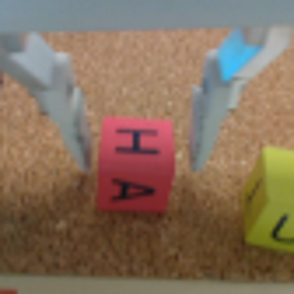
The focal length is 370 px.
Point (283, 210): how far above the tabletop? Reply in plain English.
Relative to the tabletop, the height of point (283, 210) is 3.2 centimetres.
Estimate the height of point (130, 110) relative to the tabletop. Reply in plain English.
Relative to the tabletop, the height of point (130, 110) is 0.0 centimetres.
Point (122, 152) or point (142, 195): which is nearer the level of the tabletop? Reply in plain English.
The one that's lower is point (142, 195).
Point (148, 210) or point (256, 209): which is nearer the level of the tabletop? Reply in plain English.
Of point (148, 210) and point (256, 209), point (148, 210) is lower.
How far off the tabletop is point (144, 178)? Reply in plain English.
Relative to the tabletop, the height of point (144, 178) is 2.8 centimetres.
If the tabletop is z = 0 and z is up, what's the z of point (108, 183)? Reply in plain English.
Relative to the tabletop, the height of point (108, 183) is 2.3 centimetres.
